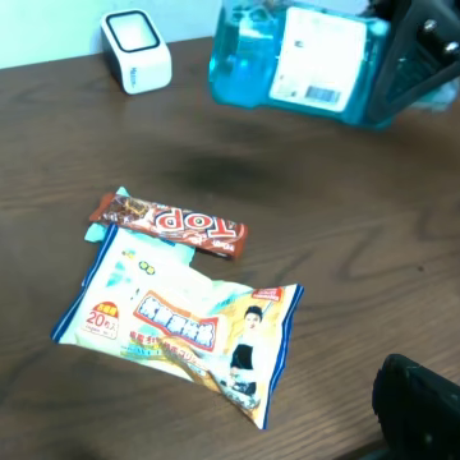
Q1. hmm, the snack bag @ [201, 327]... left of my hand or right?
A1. right

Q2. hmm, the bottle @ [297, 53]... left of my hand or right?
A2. right

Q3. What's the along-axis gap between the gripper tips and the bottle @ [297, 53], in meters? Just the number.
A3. 0.217

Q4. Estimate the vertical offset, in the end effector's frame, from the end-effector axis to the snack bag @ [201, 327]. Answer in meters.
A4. 0.187 down

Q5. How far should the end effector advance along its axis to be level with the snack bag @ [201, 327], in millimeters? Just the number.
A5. 247

